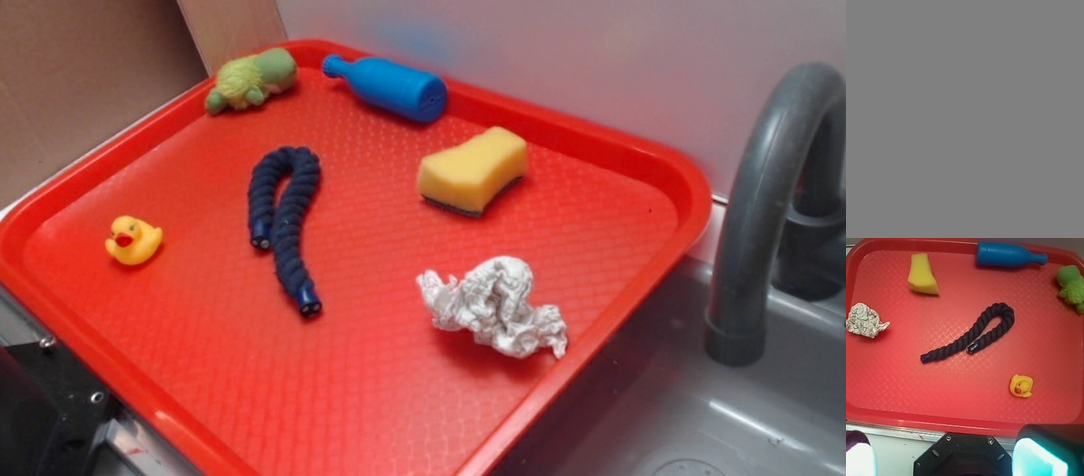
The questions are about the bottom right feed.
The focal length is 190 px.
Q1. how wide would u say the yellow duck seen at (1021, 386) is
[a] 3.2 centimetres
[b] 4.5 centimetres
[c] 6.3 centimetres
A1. a

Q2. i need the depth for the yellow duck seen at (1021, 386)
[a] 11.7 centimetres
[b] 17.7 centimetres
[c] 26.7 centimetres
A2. c

